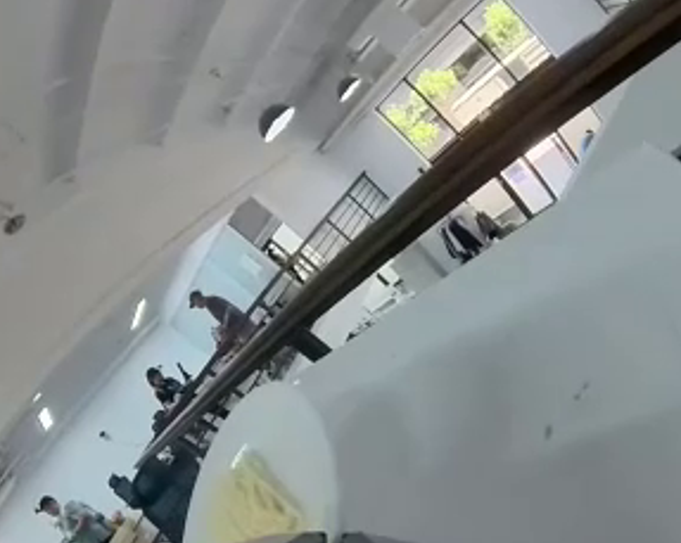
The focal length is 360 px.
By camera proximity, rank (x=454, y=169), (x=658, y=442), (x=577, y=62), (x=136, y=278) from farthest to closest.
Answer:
(x=136, y=278) → (x=454, y=169) → (x=577, y=62) → (x=658, y=442)

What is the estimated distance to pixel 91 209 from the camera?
394.7 cm

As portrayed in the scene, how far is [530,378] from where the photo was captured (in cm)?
13.8

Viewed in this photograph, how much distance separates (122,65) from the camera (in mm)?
3339

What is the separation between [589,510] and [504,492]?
0.034m

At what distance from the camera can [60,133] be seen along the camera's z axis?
319.6cm

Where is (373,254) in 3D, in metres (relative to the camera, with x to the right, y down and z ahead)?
(0.069, -0.036, 0.761)

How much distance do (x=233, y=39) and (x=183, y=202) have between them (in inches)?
89.35

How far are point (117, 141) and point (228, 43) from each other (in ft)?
6.080

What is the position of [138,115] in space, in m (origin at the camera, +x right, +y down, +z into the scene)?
(-2.409, -2.015, 4.108)

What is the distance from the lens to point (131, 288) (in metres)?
4.084

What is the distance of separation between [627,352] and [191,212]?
544.4 centimetres

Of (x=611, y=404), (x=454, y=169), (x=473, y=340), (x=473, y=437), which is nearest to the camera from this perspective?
(x=611, y=404)

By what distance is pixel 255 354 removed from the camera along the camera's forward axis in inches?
42.54

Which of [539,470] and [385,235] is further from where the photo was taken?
[385,235]

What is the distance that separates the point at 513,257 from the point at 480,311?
45mm

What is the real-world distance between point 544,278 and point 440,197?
0.493 meters

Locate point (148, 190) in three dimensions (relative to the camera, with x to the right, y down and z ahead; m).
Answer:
(-2.536, -1.167, 4.600)

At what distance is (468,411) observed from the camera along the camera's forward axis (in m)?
0.153

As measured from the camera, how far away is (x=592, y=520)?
0.238 ft

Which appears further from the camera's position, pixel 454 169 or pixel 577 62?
pixel 454 169

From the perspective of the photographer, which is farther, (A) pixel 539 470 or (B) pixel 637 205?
(B) pixel 637 205

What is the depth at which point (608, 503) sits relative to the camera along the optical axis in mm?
73
